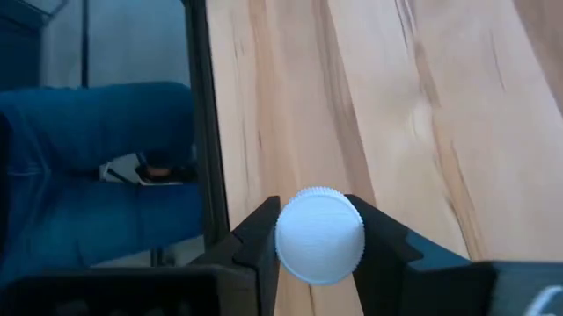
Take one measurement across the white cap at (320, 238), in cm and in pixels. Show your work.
Physical size ≈ 2.7 cm
Endpoints: (320, 187), (320, 284)
Size in pixels = 284 - 187 = 97 px
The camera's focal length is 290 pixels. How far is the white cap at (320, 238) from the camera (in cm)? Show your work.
Depth = focal length * physical size / size in pixels = 290 * 2.7 / 97 = 8.1 cm
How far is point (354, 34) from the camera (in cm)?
17.6
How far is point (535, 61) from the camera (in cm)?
13.6
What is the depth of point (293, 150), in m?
0.182
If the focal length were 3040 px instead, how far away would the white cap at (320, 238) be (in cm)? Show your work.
Depth = focal length * physical size / size in pixels = 3040 * 2.7 / 97 = 84.6 cm
